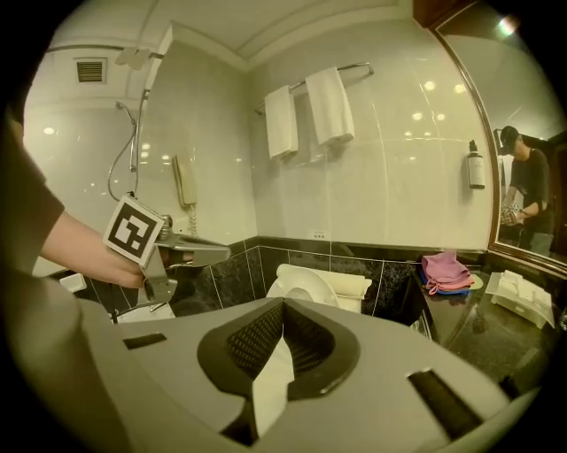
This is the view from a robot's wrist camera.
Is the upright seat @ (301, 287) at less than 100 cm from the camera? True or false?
true
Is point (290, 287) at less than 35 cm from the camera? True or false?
false
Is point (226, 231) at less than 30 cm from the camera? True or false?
false
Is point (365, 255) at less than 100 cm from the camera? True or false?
true
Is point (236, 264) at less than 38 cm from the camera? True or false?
false
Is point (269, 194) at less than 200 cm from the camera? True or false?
true
